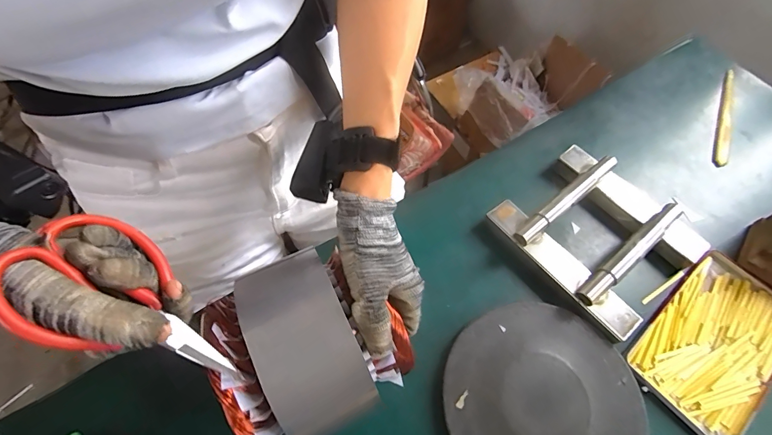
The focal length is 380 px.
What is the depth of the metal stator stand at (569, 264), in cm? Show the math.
Edge pixels: (497, 204), (635, 330)
Physical size ~ 22.6 cm
Size in the image = sqrt((635 - 497)**2 + (330 - 204)**2) = 187 px
Depth = focal length * physical size / size in the image = 380 * 22.6 / 187 = 45.9 cm
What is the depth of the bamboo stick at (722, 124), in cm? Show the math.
Edge pixels: (730, 69), (719, 168)
Physical size ~ 15.2 cm
Size in the image = sqrt((730 - 719)**2 + (168 - 69)**2) = 100 px
Depth = focal length * physical size / size in the image = 380 * 15.2 / 100 = 57.8 cm
